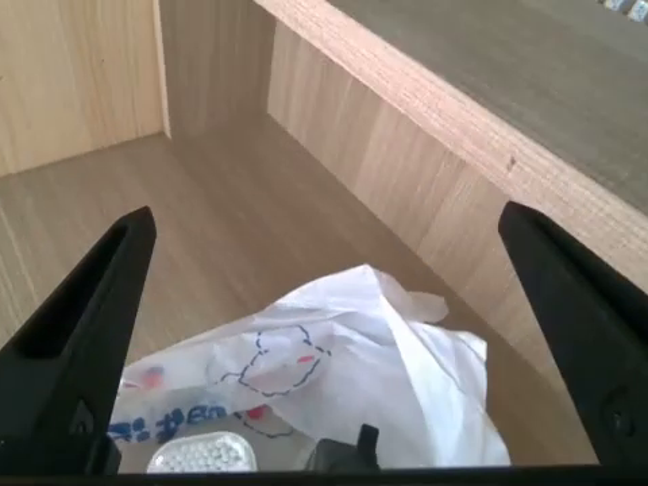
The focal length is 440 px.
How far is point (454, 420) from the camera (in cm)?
25.1
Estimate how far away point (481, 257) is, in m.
0.414
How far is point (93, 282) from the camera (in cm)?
9.1
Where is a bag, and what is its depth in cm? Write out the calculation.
Position in the image: (334, 363)
Edge pixels: (307, 284), (309, 449)
Apparent size = √((309 - 307)² + (449 - 284)²) = 165 px
Physical size ≈ 13.0 cm
Depth = focal length · physical size / apparent size = 440 · 13.0 / 165 = 34.7 cm
